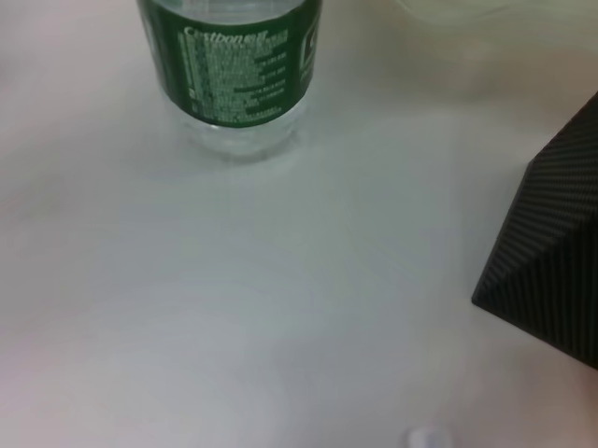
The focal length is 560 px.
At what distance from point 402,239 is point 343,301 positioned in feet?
0.117

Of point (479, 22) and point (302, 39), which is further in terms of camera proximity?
point (479, 22)

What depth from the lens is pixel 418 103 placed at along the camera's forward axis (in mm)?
251

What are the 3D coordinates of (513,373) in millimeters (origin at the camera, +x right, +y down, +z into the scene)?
(76, 54, 208)

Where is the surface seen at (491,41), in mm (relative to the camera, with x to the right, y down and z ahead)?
(87, -86, 266)

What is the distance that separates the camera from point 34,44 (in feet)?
0.808

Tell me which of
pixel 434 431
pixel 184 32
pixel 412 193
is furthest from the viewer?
pixel 412 193

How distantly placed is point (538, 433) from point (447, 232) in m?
0.079

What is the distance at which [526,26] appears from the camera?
0.268 m

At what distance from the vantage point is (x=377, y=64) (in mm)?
257

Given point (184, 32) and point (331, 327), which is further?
point (331, 327)

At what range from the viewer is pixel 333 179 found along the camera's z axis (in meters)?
0.233

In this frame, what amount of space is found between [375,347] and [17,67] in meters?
0.188

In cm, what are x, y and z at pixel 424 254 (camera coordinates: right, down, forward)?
(4.7, 1.1, 22.4)

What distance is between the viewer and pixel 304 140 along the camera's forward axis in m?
0.239

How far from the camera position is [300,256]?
219 millimetres

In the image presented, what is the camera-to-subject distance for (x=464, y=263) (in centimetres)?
22.3

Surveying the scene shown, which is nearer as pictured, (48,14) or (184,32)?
(184,32)

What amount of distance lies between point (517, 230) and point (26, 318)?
0.582 ft

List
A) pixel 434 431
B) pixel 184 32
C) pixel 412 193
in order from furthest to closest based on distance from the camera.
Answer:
pixel 412 193, pixel 434 431, pixel 184 32

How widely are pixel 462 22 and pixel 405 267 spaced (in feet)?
0.410

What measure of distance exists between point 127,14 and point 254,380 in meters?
0.171

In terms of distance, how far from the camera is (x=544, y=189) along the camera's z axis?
0.198m
